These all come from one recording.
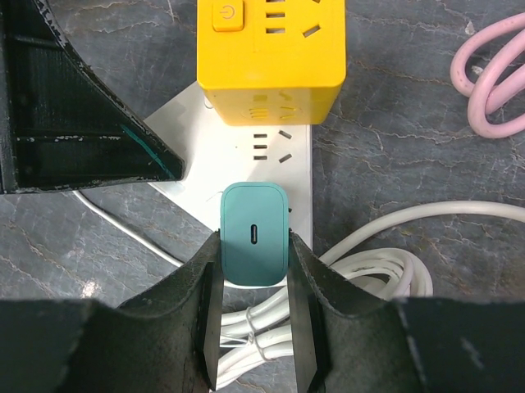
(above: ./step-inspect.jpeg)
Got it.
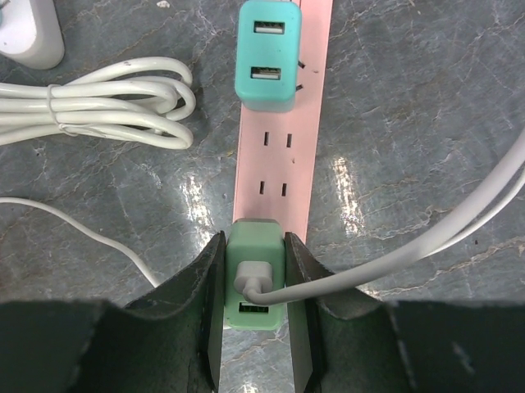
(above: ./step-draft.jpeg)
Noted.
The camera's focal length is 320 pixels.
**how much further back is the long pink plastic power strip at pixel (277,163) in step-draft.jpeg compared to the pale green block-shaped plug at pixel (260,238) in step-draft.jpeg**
Around 47 mm, I think.

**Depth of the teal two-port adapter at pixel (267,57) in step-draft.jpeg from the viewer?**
Somewhere near 130 mm.

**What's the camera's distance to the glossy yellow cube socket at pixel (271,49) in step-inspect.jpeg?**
Its depth is about 126 mm.

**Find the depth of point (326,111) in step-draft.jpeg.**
202 mm or so.

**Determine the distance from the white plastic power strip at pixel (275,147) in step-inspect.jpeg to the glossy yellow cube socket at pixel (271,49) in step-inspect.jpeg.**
Best guess: 65 mm.

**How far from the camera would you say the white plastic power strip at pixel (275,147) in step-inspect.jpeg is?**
184 mm, roughly.

